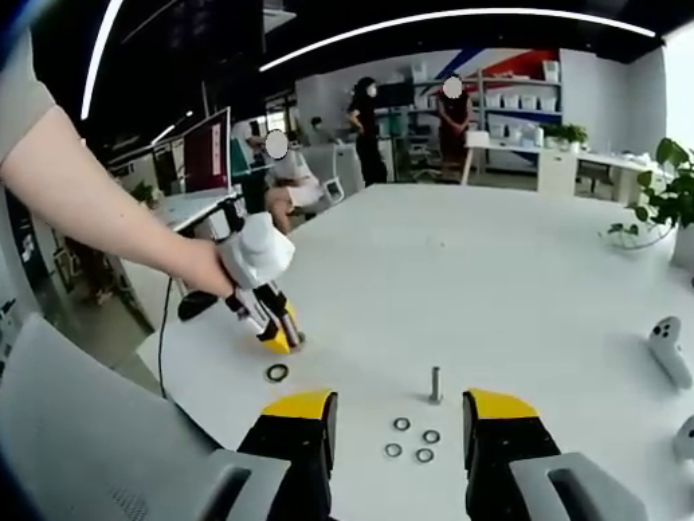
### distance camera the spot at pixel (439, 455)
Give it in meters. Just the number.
0.228

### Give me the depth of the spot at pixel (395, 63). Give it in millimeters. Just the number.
5030

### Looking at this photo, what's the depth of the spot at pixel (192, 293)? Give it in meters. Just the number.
0.596

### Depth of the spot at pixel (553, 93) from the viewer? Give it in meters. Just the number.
3.509

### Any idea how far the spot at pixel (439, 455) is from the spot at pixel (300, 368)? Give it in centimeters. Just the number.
22.4

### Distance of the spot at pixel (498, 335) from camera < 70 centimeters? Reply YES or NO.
YES

